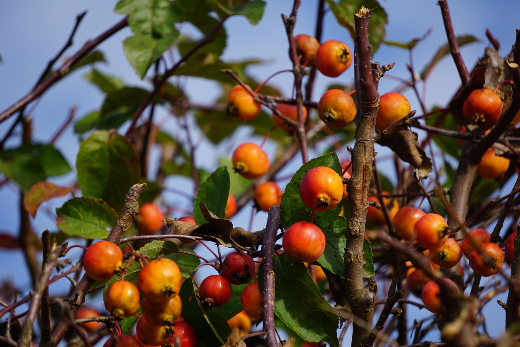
> Distance of the green leaf @ <107, 167> from the lens, in cm? Digits only.
47.2
> Could a parallel gripper set to 1 centimetre close around the crabapple fruit @ <321, 188>?
Nope.
> Would the green leaf @ <107, 167> go between two walls 7 centimetres apart?
Yep.
> Depth check: which is nearer the camera, the sunlit fruit @ <159, 280> or the fruit stem @ <270, 78>?
sunlit fruit
> Tell me how far into the scene the crabapple fruit @ <321, 188> sits, measured from the camera. Measure in cm. Digits only.
31.4
> Does the sunlit fruit @ <159, 280> surpass 3.2 centimetres in width?
Nope.
